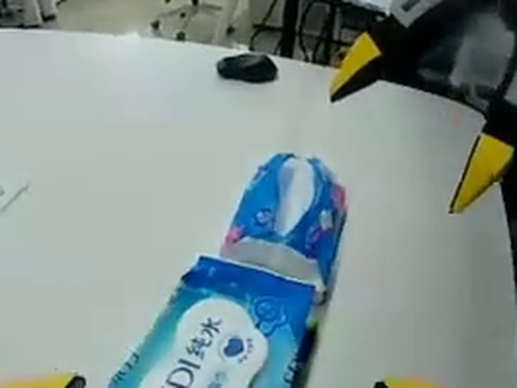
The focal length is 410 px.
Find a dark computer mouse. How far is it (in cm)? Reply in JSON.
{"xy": [247, 67], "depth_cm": 64.9}
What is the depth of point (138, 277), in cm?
36.9
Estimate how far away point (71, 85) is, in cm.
64.8
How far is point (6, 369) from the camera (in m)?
0.290
